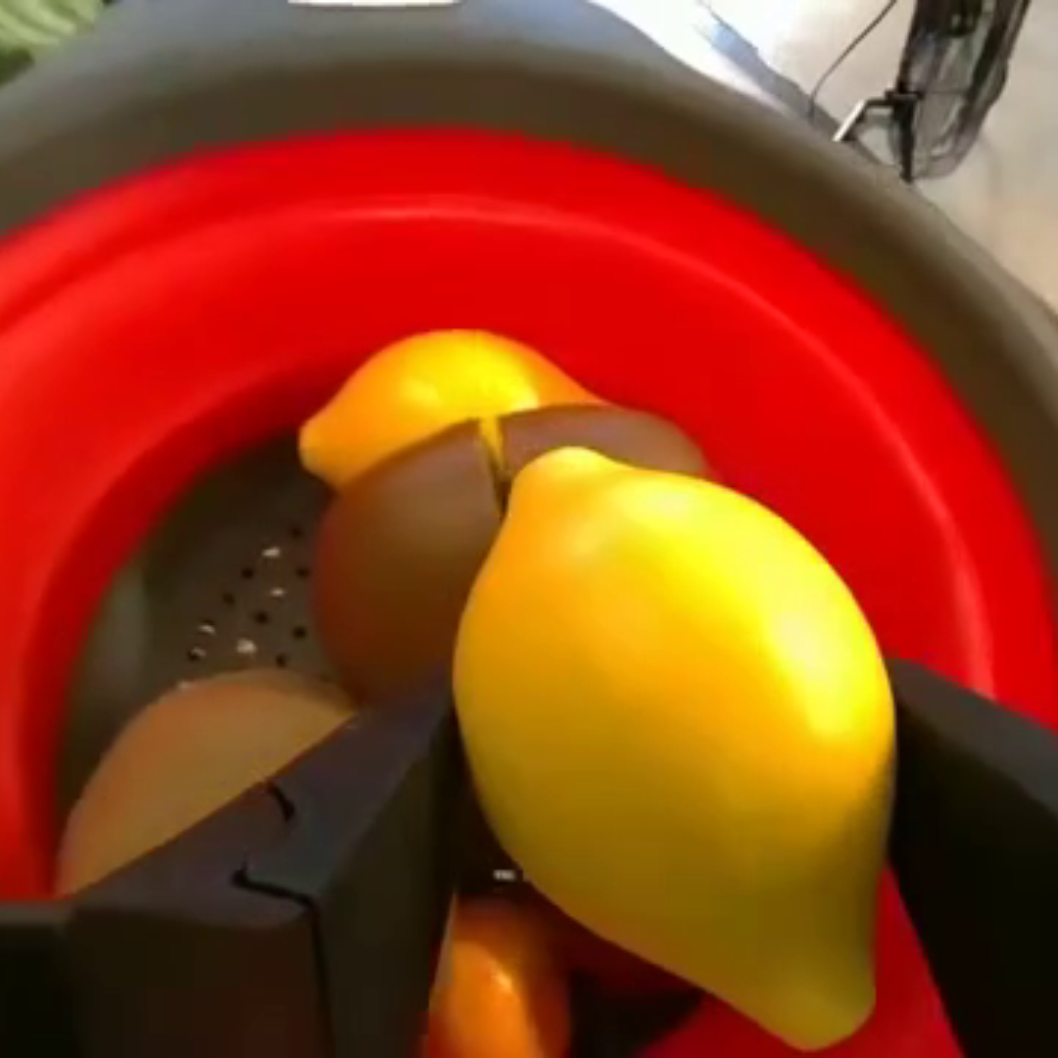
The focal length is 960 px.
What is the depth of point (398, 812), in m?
0.075
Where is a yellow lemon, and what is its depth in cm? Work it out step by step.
Pixel: (671, 689)
Edge pixels: (651, 960), (694, 480)
Size in the image = sqrt((694 - 651)**2 + (960 - 480)**2) = 482 px
Physical size ~ 4.7 cm
Distance = focal length * physical size / size in the image = 960 * 4.7 / 482 = 9.4 cm
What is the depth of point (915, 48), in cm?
154.3
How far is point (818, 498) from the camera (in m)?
0.167
